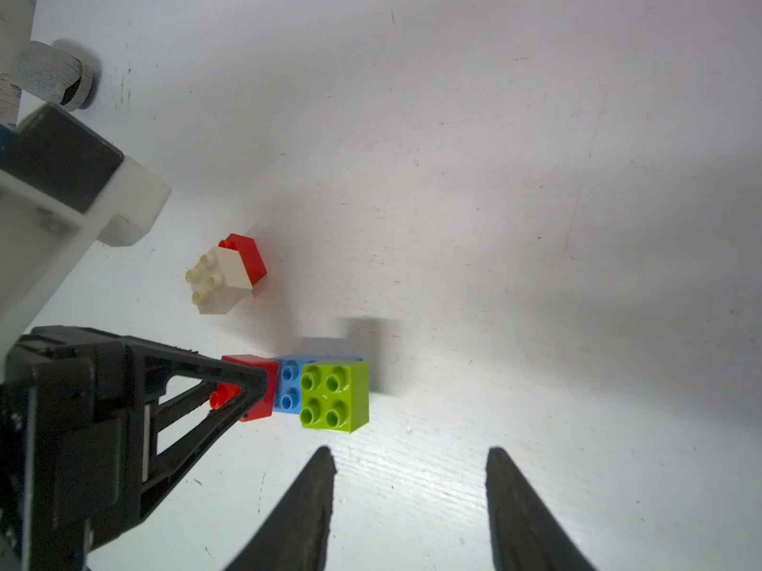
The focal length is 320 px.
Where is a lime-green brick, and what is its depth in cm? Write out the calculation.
Location: (333, 381)
Edge pixels: (302, 396), (368, 397)
Size in the image = sqrt((368 - 302)^2 + (397 - 396)^2) = 66 px
True size ≈ 3.6 cm
Distance from the camera = focal length * true size / size in the image = 320 * 3.6 / 66 = 17.5 cm
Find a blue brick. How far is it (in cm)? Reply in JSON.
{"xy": [292, 363], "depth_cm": 20.1}
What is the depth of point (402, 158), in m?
0.206
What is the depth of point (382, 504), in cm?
19.3
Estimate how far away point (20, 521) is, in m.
0.096
